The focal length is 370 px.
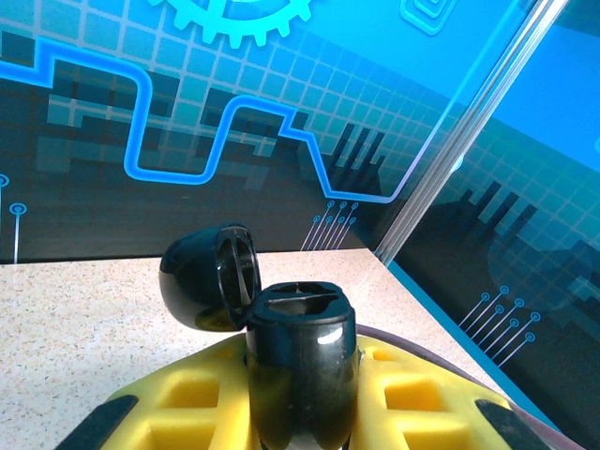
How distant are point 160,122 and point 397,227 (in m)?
0.644

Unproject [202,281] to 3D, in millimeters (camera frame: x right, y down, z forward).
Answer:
(-21, 12, 77)

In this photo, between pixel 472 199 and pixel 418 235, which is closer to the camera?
pixel 472 199

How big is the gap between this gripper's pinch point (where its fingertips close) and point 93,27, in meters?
0.436

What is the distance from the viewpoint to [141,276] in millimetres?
558

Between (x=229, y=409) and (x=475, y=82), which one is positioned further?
(x=475, y=82)

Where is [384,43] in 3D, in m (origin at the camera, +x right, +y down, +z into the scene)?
(0.136, -0.291, 0.583)

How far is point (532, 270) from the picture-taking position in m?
0.718

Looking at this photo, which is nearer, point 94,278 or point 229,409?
point 229,409

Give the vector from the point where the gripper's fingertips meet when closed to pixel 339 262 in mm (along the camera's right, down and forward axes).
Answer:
(90, 51, 741)

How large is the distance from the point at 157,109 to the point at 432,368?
0.480m

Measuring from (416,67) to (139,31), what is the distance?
1.520ft

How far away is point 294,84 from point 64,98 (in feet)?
0.990

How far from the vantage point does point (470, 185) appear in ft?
2.682

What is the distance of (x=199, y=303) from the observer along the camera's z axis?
0.258 ft

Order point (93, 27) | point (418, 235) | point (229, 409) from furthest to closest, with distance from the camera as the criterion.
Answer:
1. point (418, 235)
2. point (93, 27)
3. point (229, 409)

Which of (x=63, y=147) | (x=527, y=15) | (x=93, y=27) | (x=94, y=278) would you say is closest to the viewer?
(x=93, y=27)

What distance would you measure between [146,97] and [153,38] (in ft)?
0.229

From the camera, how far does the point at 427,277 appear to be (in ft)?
2.942

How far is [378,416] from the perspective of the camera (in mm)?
62

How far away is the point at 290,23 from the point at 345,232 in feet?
1.567

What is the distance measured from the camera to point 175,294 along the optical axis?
0.263ft

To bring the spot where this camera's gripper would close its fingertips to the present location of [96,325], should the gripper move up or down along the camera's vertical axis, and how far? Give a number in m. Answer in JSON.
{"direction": "down", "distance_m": 0.094}

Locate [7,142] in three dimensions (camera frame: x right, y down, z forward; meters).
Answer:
(-0.326, -0.091, 0.403)

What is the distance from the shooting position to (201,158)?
0.542m

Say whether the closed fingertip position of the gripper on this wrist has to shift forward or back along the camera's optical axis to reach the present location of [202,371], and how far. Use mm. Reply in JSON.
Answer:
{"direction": "back", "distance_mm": 20}

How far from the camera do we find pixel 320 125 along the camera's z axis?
2.034ft
